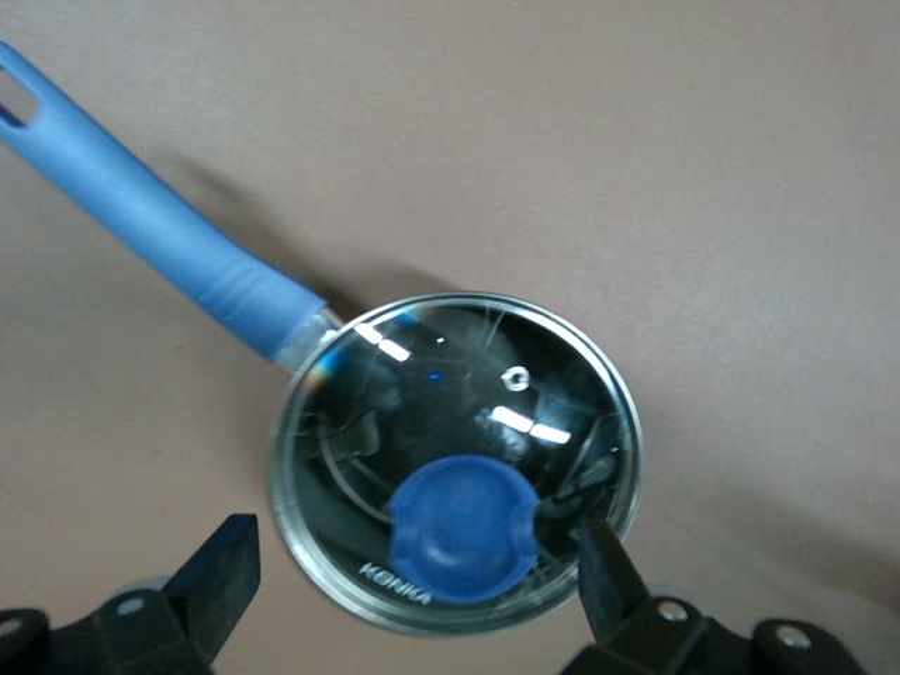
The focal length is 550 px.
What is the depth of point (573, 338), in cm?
23.6
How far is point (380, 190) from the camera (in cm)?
30.7
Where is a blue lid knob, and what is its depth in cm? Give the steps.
Location: (464, 544)
Edges: (464, 454), (464, 602)
Span in pixels = 602 - 454 = 148 px
Actual span ≈ 5.4 cm
Distance = focal length · actual span / span in pixels = 550 · 5.4 / 148 = 20.1 cm
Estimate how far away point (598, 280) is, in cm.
32.6
